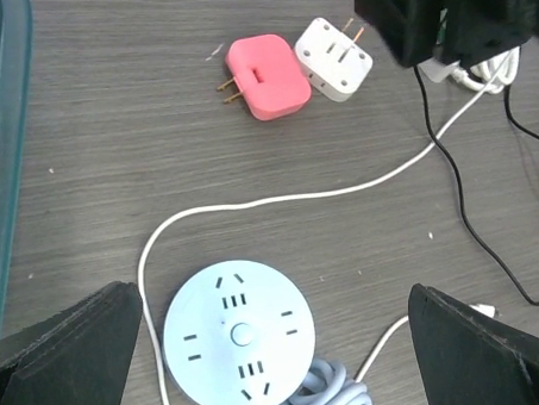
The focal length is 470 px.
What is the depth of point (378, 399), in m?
0.359
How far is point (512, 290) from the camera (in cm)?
42.7
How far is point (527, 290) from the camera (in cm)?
43.3
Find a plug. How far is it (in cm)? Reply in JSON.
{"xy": [334, 64], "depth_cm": 39.7}
